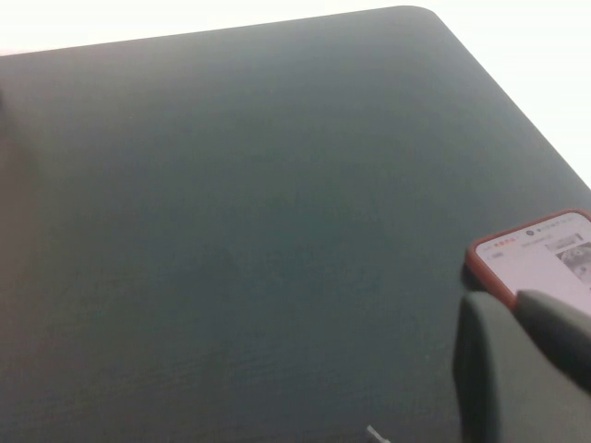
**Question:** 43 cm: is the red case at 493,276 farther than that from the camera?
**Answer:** no

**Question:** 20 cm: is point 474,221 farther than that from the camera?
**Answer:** yes

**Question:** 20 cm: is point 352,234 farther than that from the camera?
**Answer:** yes

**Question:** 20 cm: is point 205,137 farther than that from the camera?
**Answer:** yes

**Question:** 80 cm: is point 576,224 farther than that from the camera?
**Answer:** no

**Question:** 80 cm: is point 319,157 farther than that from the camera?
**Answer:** no

